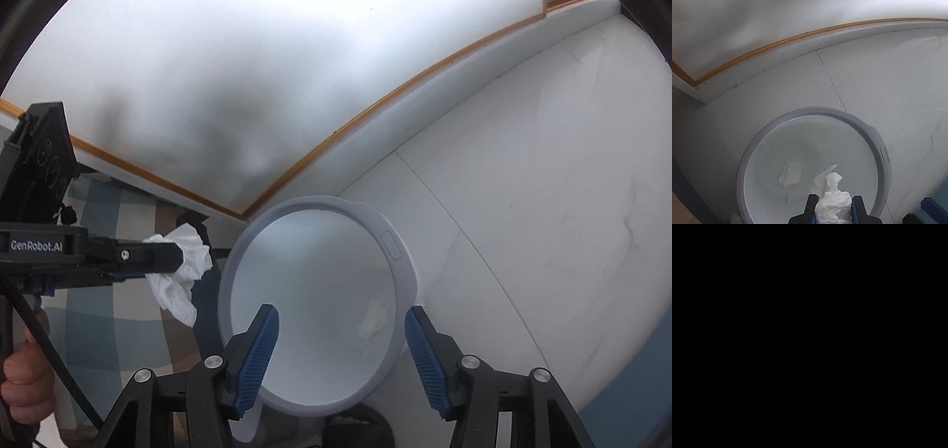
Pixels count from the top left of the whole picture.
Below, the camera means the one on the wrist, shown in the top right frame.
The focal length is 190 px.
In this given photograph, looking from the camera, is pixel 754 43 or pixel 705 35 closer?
pixel 705 35

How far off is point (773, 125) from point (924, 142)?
21.56 inches

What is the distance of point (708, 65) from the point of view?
0.876 feet

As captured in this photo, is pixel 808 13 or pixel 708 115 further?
pixel 708 115

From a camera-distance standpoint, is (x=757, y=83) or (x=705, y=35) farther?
(x=757, y=83)

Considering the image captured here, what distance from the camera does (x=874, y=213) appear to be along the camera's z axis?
0.22 metres

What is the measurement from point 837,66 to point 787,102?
16.6 cm

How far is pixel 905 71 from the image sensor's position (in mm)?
554

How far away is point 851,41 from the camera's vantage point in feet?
1.68

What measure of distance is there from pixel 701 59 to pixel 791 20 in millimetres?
141

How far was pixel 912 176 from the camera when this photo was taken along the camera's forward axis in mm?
518

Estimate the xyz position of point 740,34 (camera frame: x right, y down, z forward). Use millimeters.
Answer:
(-98, -113, 237)

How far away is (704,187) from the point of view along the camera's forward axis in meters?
0.38

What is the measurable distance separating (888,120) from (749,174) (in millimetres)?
428

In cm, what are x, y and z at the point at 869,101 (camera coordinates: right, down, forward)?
(16.2, -3.2, 50.5)

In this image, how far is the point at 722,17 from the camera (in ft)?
0.58

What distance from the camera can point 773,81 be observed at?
449 mm
